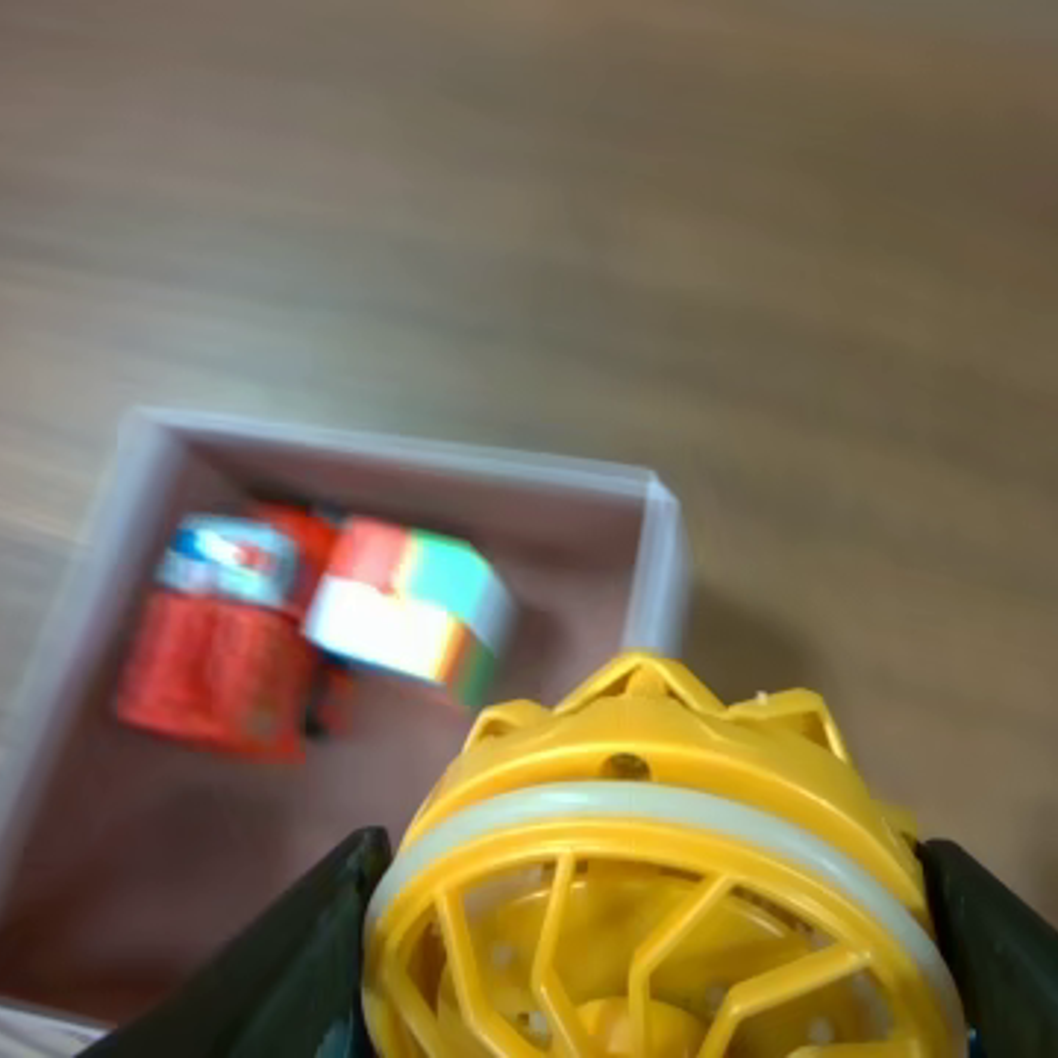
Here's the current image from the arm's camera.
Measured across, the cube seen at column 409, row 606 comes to 69 mm.
